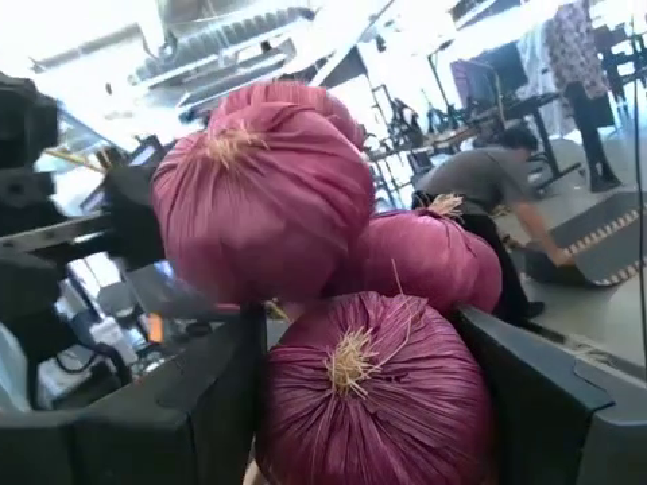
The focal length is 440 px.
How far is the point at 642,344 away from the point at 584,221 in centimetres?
163.5

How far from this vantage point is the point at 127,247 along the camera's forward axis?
25.4 centimetres

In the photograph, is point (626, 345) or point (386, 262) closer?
point (386, 262)

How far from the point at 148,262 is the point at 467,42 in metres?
4.866

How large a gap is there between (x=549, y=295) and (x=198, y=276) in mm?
2787

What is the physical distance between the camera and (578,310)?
7.455ft

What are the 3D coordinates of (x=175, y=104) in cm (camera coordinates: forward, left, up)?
(485.0, 164.3, 153.7)

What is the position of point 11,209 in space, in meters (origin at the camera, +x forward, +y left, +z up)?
(0.215, 0.155, 0.016)

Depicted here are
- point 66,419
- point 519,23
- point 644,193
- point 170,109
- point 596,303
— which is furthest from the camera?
point 170,109

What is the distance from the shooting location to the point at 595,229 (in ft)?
10.023

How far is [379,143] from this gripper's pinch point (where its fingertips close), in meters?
5.137

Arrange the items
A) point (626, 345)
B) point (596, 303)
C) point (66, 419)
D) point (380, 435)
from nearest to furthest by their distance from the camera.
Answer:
point (66, 419) → point (380, 435) → point (626, 345) → point (596, 303)

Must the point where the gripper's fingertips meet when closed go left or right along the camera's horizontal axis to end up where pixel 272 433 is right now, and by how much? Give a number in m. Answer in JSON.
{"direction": "left", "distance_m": 0.020}

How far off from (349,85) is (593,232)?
3.248 meters

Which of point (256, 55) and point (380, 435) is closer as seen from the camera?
point (380, 435)

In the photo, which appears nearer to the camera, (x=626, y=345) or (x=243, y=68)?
(x=626, y=345)

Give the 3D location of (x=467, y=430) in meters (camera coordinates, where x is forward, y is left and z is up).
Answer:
(0.077, -0.026, -0.034)

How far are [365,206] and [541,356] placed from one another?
0.049 m

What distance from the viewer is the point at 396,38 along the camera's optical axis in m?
4.848

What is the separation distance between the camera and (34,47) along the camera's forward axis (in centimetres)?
327.0

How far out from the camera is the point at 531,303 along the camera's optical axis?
8.294 feet

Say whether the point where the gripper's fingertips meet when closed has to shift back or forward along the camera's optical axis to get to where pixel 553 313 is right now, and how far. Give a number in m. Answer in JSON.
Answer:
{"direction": "forward", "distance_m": 2.239}

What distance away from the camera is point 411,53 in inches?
187.77

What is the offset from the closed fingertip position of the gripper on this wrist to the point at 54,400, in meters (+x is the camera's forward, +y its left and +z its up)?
(0.319, 0.277, -0.138)

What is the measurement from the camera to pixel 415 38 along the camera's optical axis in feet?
15.493

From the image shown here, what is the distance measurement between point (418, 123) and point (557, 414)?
5.035 metres

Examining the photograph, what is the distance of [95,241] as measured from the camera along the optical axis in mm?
239
